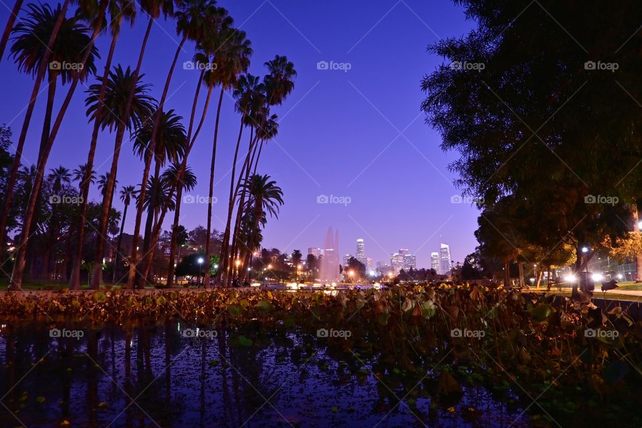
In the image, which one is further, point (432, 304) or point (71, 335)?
point (71, 335)

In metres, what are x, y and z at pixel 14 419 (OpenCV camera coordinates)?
(-3.39, 2.28, 4.24)

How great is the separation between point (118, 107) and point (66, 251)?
37.4 metres

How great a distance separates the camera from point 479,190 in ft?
34.2

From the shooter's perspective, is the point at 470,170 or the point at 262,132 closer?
the point at 470,170

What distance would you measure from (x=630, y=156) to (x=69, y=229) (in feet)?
214

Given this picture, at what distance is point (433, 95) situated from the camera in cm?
1027

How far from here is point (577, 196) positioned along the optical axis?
20234 mm

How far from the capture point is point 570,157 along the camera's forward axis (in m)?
8.68

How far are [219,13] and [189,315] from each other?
27.3 metres

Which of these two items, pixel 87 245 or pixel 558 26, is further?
pixel 87 245

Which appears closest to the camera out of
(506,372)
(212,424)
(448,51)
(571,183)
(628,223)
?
(212,424)

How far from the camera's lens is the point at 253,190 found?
187 ft

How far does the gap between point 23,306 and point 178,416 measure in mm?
13546

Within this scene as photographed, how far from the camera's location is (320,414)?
4.66 meters

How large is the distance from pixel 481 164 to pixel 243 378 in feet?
25.0

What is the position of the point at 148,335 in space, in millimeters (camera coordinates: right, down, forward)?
(-4726, 3318, 10477)

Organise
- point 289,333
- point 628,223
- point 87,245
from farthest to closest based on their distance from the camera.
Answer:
point 87,245 → point 628,223 → point 289,333

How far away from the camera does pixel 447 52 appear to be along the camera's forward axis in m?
10.1

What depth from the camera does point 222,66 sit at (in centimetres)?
3372

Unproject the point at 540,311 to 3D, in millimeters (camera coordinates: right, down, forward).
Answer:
(3846, 1709, 6730)

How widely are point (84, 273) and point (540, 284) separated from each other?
82807 mm

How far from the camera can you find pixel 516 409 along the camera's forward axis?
4.92 metres
